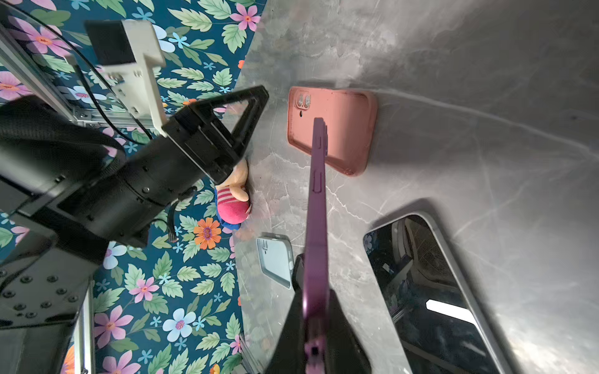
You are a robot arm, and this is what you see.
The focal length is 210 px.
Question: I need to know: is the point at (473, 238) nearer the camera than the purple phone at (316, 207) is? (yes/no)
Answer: no

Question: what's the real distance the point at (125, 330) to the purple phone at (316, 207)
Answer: 878 millimetres

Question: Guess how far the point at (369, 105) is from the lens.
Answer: 180 millimetres

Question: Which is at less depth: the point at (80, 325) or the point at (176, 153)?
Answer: the point at (176, 153)

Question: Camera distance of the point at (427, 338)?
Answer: 151 millimetres

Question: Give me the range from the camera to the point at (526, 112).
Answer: 105 millimetres

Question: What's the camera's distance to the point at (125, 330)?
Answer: 621 millimetres

